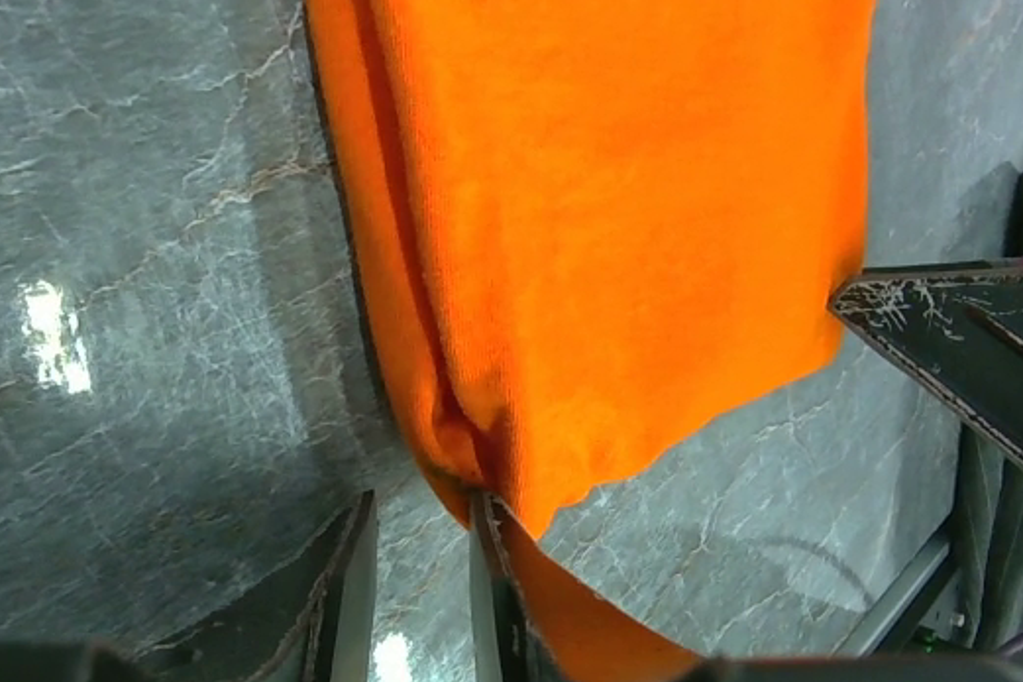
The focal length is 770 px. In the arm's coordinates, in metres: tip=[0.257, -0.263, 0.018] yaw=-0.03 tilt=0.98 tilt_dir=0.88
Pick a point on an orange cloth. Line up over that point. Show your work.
Orange cloth: pixel (601, 142)
Going straight down, the gripper lands at: (384, 501)
Error right in the picture: about 0.043 m
Error up in the picture: about 0.071 m
Picture right, in the arm's axes = (cos(yaw), sin(yaw)) = (cos(-0.03), sin(-0.03)) = (1.000, -0.030)
Picture up, in the arm's axes = (-sin(yaw), cos(yaw)) = (0.030, 1.000)
Move = error right * picture right + error up * picture up = 0.043 * (1.000, -0.030) + 0.071 * (0.030, 1.000) = (0.045, 0.070) m
Goal = tip + move = (0.257, -0.263) + (0.045, 0.070) = (0.302, -0.193) m
Length of the move = sqrt(0.045^2 + 0.070^2) = 0.083 m
Lined up to begin with (within 0.02 m)? 0.083 >= 0.02, so no
